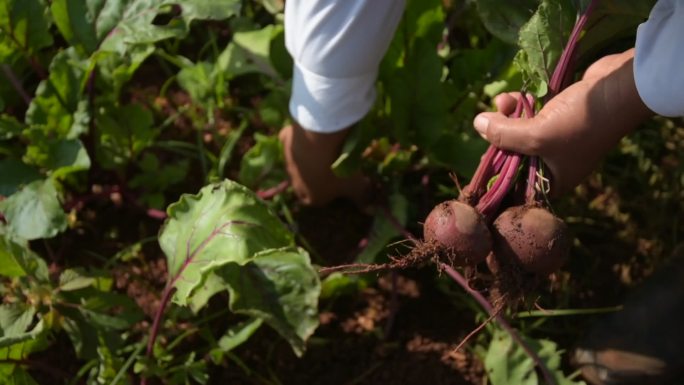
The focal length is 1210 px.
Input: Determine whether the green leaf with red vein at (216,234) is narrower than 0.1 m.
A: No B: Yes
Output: A
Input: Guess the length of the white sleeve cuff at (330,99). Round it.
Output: 0.1 m
